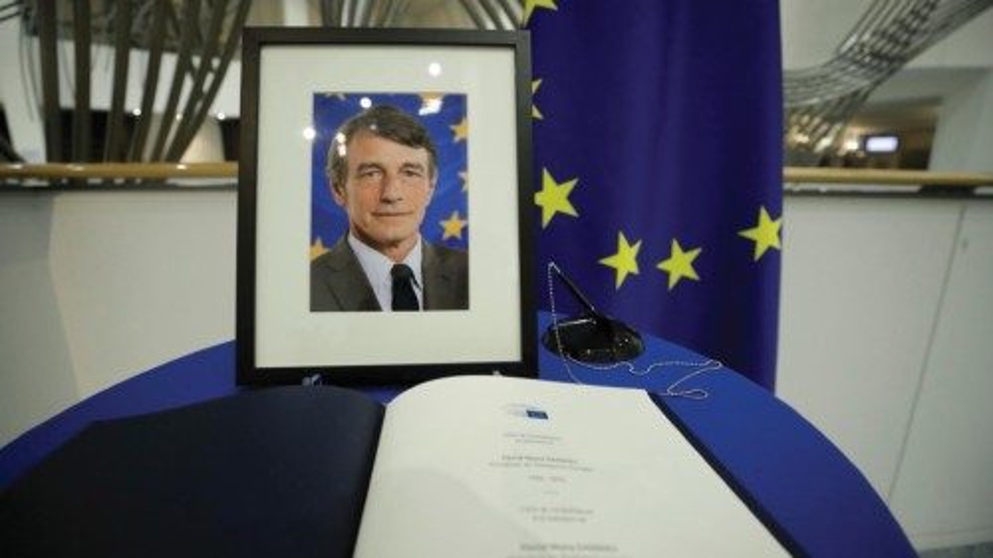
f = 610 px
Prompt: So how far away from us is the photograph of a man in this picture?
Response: 86cm

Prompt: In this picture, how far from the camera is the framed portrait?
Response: 86cm

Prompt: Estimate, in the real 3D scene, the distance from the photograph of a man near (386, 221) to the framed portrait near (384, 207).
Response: 2cm

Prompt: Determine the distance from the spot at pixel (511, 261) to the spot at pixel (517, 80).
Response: 25cm

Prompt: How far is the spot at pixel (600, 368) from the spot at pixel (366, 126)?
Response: 49cm

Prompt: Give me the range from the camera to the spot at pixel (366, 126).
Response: 85cm

